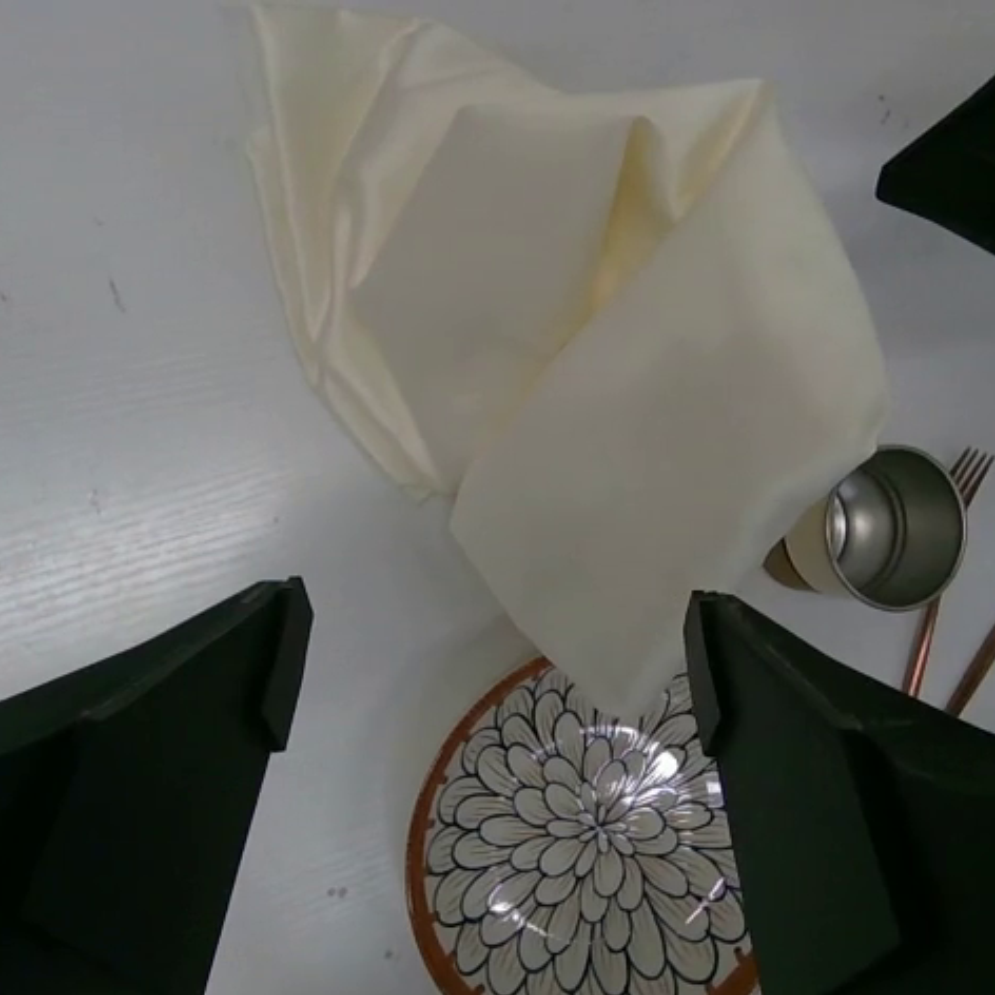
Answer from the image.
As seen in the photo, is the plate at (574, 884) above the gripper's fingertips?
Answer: No.
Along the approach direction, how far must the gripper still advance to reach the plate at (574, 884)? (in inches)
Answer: 1.5 in.
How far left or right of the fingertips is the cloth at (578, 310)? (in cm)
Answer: Right: 2.2 cm.
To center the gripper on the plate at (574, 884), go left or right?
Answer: Right.
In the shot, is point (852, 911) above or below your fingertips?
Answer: Below.
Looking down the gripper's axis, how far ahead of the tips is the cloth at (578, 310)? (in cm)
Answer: 14.1 cm.
